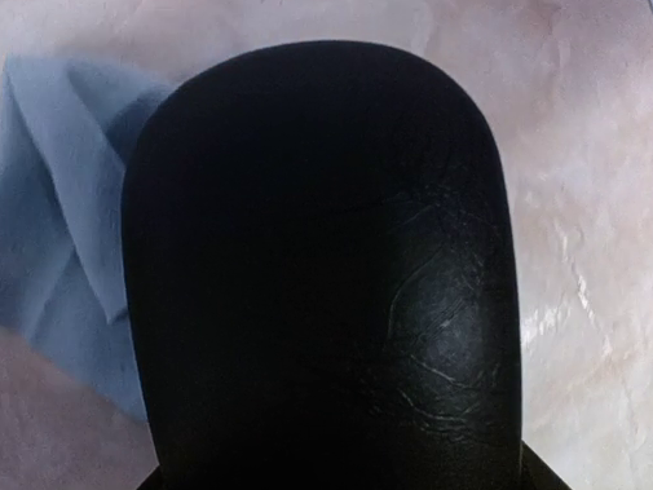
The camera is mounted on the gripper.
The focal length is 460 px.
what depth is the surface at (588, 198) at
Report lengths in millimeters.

Maybe 125 mm.

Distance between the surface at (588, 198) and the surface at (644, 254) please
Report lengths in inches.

Best guess: 1.2 in.

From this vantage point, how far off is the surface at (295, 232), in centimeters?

I'd estimate 6.4 cm.

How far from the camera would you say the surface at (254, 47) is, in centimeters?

Depth: 11.9 cm.

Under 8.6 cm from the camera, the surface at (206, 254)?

Yes.

